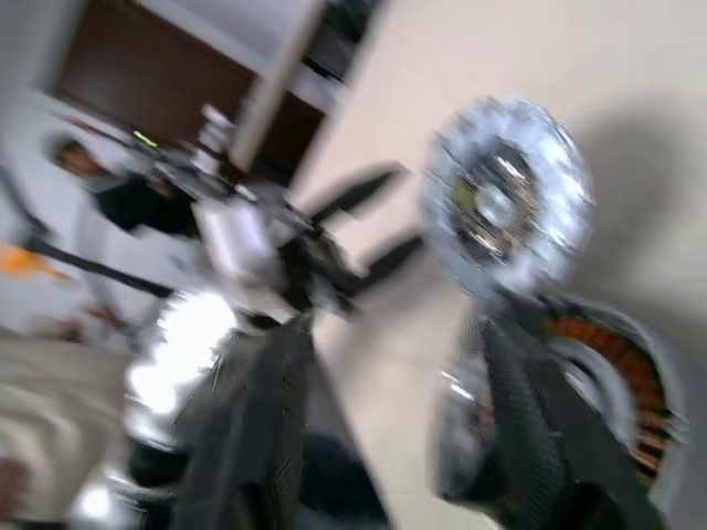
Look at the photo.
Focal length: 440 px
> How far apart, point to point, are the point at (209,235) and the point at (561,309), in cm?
15.4 cm.
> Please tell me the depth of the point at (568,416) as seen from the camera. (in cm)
6.8 cm.
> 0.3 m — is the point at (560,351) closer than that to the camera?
Yes.
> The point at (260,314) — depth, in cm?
25.3 cm.
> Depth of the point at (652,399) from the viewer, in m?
0.125 m.
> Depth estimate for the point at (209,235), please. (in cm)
20.6 cm.
